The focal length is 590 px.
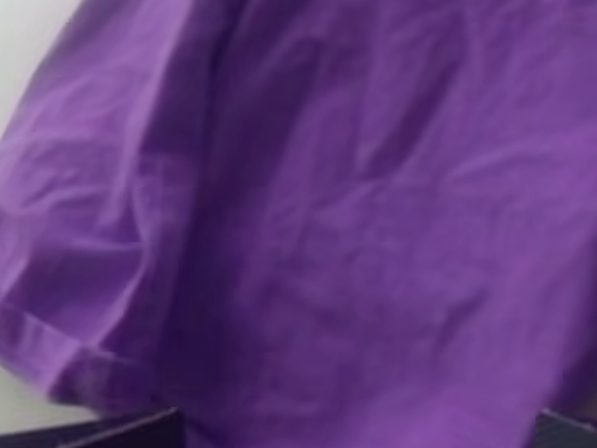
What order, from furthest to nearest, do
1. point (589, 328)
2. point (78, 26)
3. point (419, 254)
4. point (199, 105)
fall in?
point (78, 26) > point (199, 105) > point (419, 254) > point (589, 328)

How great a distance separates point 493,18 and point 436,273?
0.094 m

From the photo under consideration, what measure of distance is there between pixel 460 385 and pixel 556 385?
0.028 metres

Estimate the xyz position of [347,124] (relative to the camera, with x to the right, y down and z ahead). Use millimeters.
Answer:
(16, -34, 200)

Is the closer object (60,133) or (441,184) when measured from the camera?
(441,184)

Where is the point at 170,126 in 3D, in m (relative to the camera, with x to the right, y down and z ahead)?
(-0.045, -0.035, 0.205)

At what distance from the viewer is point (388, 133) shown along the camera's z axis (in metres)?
0.194

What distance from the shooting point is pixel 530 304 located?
0.156 m

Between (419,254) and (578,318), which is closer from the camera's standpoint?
(578,318)

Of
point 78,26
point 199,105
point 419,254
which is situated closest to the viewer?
point 419,254

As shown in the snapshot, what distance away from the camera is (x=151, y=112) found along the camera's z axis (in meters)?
0.206

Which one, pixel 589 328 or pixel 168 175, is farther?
pixel 168 175

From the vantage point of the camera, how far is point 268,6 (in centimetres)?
21.6

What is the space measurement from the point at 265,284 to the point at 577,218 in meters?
0.100

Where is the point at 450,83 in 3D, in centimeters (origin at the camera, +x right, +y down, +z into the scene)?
(5.0, -4.8, 19.1)

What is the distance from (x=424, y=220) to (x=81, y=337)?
117mm

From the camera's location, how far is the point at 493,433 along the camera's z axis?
0.487 feet

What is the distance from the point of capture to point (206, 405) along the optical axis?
0.190 metres

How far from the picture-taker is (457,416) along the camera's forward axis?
157 mm

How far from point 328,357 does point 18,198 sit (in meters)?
0.145

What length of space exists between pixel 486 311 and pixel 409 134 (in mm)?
64

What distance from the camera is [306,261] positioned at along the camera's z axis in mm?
188

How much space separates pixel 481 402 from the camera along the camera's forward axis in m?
0.155
